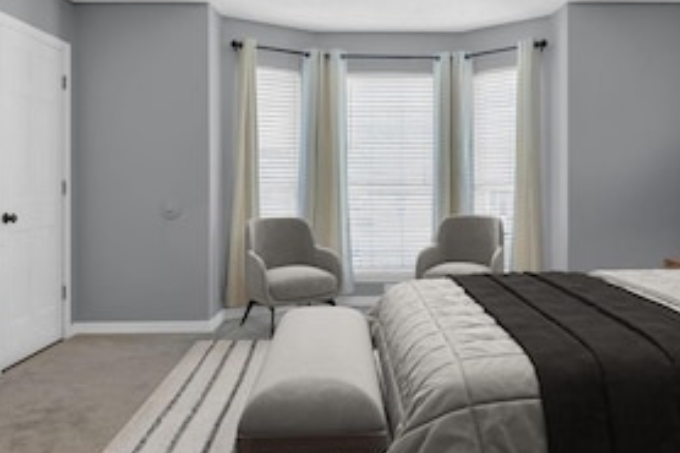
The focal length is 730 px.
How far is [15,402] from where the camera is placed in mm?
3965

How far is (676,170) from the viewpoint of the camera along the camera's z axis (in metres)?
5.55

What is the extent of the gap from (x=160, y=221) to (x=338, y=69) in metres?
2.09

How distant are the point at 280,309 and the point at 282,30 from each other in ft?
7.99

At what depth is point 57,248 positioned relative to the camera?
17.6ft

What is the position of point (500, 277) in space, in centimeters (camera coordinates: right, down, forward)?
(82, 25, 372)

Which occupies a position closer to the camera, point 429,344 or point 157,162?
point 429,344

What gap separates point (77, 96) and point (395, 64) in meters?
2.75

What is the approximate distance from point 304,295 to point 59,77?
234cm

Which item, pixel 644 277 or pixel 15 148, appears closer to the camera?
pixel 644 277

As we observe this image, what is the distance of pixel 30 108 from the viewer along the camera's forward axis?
4842 millimetres

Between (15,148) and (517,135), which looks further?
(517,135)

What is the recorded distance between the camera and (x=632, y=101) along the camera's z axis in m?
5.52

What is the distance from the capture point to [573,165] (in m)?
5.55

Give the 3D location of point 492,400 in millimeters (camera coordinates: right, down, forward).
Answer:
(417, 465, 2007)

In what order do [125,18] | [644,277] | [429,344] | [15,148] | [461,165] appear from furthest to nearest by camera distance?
[461,165]
[125,18]
[15,148]
[644,277]
[429,344]

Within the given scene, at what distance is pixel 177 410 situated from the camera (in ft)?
12.5

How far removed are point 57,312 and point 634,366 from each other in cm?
438

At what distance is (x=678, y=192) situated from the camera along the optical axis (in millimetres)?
5566

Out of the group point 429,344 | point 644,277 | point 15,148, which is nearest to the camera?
point 429,344

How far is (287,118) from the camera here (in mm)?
6572

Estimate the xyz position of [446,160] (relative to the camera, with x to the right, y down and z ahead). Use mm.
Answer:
(966, -607, 6552)

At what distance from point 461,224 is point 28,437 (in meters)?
3.44
